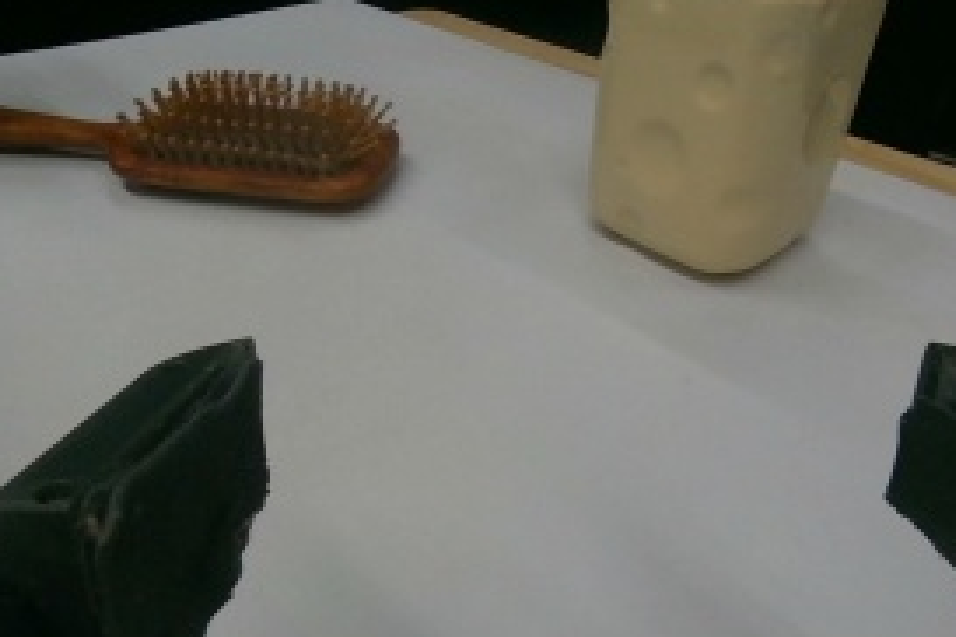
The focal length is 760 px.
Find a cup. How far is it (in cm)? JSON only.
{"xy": [733, 103], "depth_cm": 26.2}
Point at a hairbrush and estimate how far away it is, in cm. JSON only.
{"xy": [197, 138], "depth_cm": 34.6}
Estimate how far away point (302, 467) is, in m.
0.22
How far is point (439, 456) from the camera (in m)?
0.22
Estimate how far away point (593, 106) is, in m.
0.47
